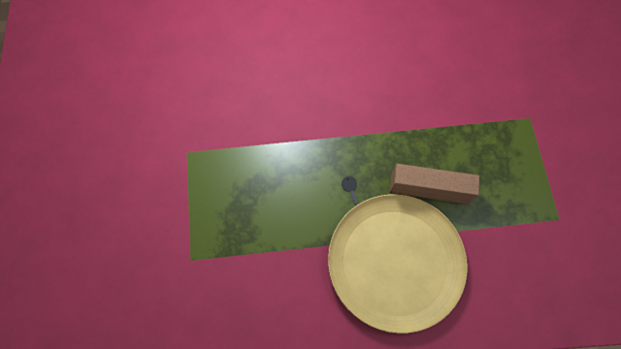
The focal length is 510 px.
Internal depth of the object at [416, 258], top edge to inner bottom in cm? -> 2
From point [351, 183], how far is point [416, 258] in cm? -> 17
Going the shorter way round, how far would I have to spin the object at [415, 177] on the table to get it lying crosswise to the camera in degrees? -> 9
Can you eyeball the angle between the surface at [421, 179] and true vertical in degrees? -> 90
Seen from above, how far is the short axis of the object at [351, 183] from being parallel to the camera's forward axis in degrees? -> 55
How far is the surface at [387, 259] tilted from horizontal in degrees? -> 0
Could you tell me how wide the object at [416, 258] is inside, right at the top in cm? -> 23
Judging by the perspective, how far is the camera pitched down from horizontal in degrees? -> 70
